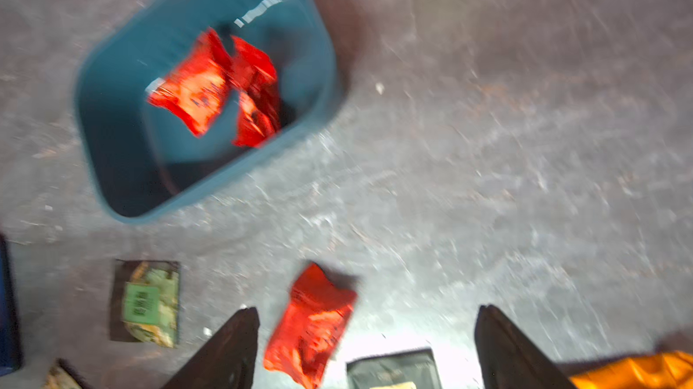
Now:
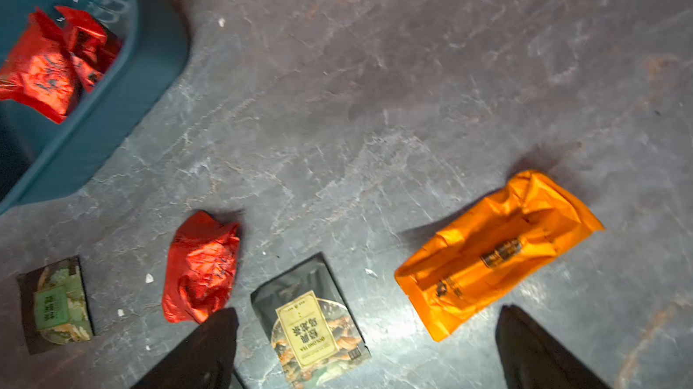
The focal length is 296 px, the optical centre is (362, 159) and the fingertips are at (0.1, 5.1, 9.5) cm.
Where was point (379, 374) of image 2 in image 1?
out of view
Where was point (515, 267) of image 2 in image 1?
out of view
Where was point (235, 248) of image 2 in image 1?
[347, 317]
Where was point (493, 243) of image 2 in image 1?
out of view
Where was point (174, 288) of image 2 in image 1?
[286, 345]
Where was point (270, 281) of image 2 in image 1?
[371, 358]
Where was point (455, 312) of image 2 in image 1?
out of view
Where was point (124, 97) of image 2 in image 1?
[281, 145]
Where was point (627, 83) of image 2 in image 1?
out of view
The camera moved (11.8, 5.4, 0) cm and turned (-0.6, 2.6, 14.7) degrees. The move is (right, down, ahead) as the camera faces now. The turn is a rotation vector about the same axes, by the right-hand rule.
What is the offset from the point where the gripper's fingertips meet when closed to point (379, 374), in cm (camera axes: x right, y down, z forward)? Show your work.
In image 1: out of view, so can't triangulate
Depth ~ 24.3 cm
Right of the camera ~ 1.4 cm
Down from the camera ~ 16.5 cm
From the fingertips = (right, down, depth) - fingertips = (1.4, 16.5, 24.3) - (0.1, 5.1, 9.5) = (1.3, 11.4, 14.8) cm
Between the fingers? no
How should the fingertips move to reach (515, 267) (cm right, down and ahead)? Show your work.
In image 1: out of view, so can't triangulate
Depth ~ 19.8 cm
Right of the camera ~ 10.3 cm
Down from the camera ~ 6.8 cm
From the fingertips = (right, down, depth) - fingertips = (10.3, 6.8, 19.8) - (0.1, 5.1, 9.5) = (10.2, 1.7, 10.3) cm
Between the fingers? no
